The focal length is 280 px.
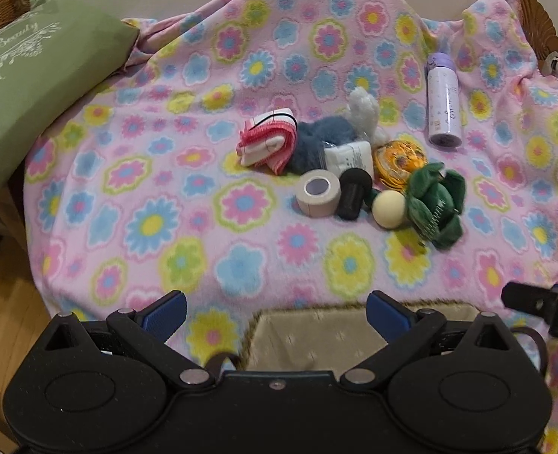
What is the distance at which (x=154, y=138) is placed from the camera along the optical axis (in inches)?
15.39

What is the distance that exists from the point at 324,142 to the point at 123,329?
29.7cm

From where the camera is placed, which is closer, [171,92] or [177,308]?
[177,308]

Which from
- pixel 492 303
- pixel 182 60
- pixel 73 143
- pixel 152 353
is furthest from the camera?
pixel 182 60

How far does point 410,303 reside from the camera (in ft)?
0.79

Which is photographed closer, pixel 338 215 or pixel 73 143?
pixel 338 215

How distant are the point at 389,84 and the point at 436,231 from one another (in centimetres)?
32.9

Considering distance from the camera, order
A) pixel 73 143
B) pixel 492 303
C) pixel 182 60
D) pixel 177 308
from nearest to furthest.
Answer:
pixel 177 308, pixel 492 303, pixel 73 143, pixel 182 60

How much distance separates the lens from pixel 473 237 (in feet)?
0.91

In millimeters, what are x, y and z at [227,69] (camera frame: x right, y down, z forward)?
(-94, -285, 446)

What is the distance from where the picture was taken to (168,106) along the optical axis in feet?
1.42

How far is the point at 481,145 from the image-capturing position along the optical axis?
40.2cm

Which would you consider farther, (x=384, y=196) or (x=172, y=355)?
(x=384, y=196)

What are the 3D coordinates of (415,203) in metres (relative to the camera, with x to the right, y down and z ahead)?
(0.128, -0.022, 0.241)

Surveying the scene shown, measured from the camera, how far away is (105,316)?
0.761 feet

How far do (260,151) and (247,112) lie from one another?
0.549 ft

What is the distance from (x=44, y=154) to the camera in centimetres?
28.3

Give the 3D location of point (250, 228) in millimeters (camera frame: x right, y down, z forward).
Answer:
(-29, 1, 282)

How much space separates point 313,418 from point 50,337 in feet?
0.27

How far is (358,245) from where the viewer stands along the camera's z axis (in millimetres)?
265

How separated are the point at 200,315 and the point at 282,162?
198 millimetres

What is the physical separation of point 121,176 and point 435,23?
631mm

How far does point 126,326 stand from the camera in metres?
0.08
